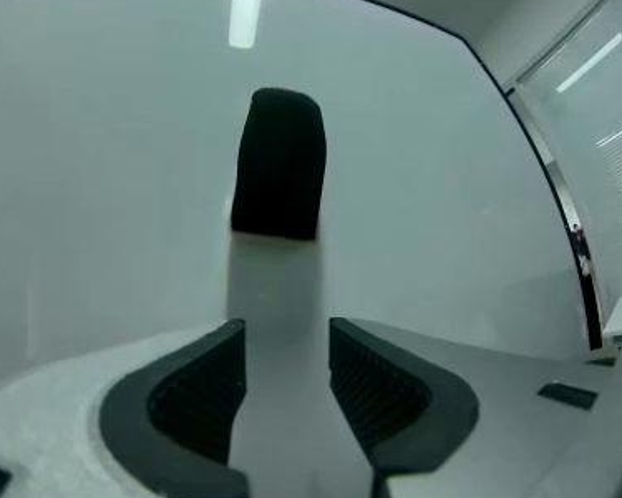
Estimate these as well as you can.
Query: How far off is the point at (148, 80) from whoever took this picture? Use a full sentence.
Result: Measured from the camera, the point at (148, 80) is 14.9 cm away.
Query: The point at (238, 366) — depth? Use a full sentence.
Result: The point at (238, 366) lies at roughly 10.1 cm from the camera.
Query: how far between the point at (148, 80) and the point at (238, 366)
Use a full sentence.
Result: The 3D distance between the point at (148, 80) and the point at (238, 366) comes to 21.6 cm.
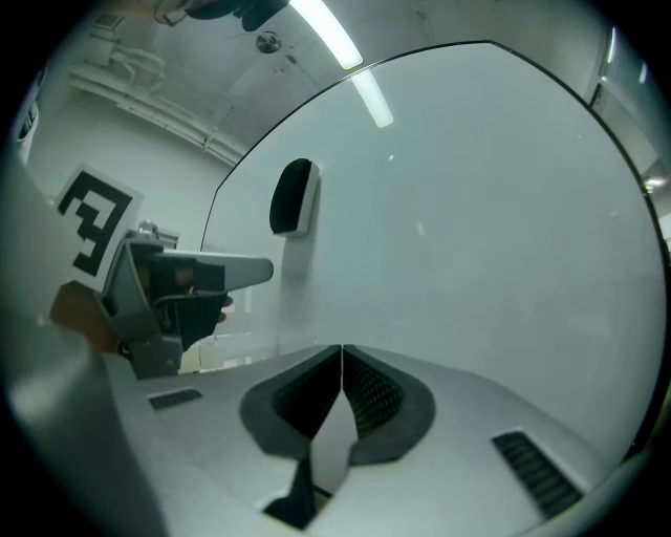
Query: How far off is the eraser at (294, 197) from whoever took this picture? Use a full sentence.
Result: Measured from the camera, the eraser at (294, 197) is 17.6 cm away.
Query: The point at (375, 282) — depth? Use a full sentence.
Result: The point at (375, 282) lies at roughly 13.9 cm from the camera.
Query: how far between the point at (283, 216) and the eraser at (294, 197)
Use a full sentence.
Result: The 3D distance between the point at (283, 216) and the eraser at (294, 197) comes to 2.6 cm.
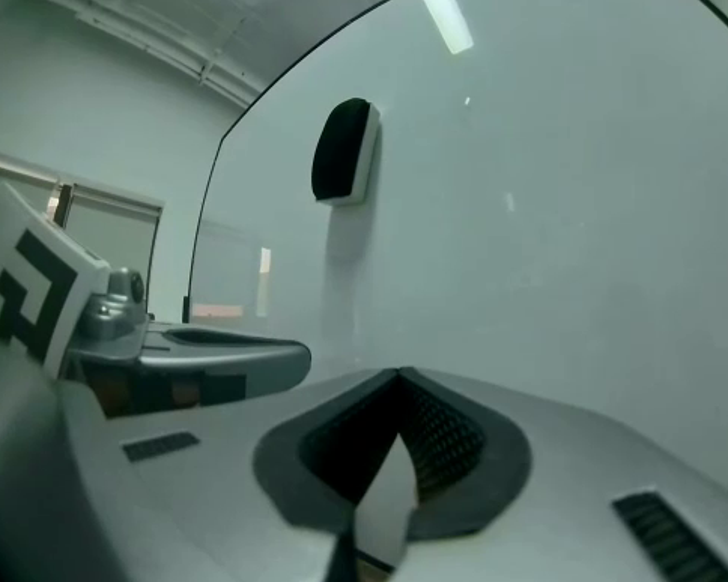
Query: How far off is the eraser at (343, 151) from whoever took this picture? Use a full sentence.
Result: Measured from the camera, the eraser at (343, 151) is 17.2 cm away.
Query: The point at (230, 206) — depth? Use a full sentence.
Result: The point at (230, 206) lies at roughly 44.3 cm from the camera.
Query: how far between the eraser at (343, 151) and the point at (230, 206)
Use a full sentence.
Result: The 3D distance between the eraser at (343, 151) and the point at (230, 206) comes to 38.9 cm.
